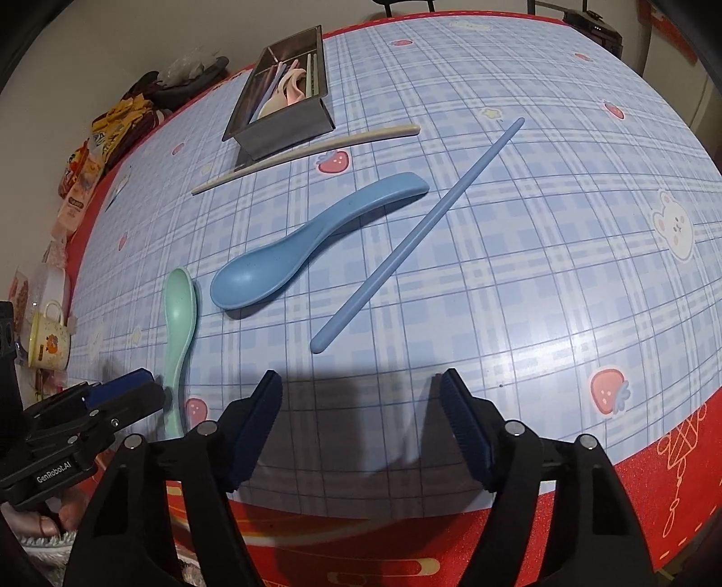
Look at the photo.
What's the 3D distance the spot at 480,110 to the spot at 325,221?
16.3 cm
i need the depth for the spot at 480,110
17.2 cm
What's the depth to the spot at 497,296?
13.0 cm
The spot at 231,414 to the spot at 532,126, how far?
26.0 cm
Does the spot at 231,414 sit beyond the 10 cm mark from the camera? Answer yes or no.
No
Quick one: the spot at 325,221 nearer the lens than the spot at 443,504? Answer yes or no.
No
